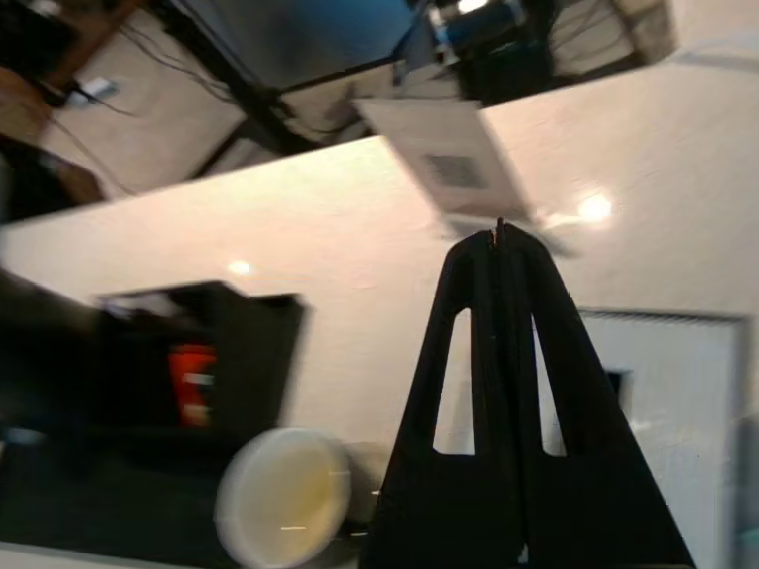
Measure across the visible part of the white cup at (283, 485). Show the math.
True span ≈ 8.8 cm
Edges: (283, 428), (283, 568)
Span in the image = 568 - 428 = 140 px
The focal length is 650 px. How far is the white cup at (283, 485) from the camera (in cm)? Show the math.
Depth = focal length × true span / span in the image = 650 × 8.8 / 140 = 40.9 cm
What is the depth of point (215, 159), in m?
1.981
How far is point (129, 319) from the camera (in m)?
0.587
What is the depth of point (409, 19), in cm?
176.5
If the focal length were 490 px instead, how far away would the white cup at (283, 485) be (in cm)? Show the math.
Depth = focal length × true span / span in the image = 490 × 8.8 / 140 = 30.8 cm
